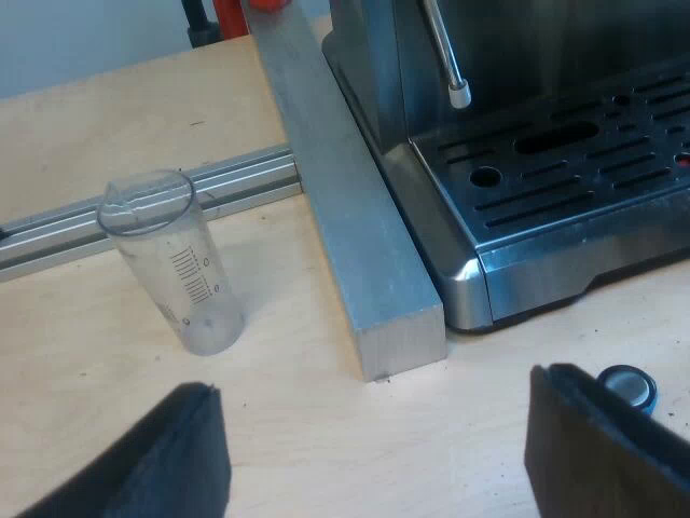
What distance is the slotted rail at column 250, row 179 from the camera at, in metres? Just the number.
0.499
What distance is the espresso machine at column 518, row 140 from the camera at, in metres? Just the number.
0.426
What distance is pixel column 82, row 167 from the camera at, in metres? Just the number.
0.577
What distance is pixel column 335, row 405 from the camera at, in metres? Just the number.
0.378
